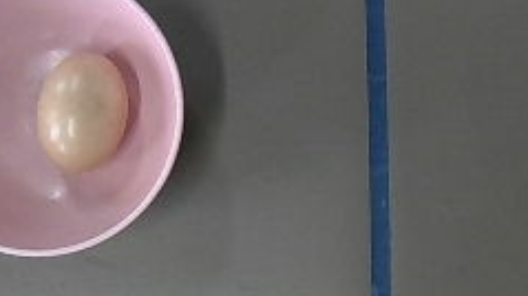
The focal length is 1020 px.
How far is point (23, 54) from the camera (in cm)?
51.1
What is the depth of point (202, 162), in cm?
52.3
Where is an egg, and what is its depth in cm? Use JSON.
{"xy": [85, 89], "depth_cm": 48.9}
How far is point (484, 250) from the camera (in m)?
0.52
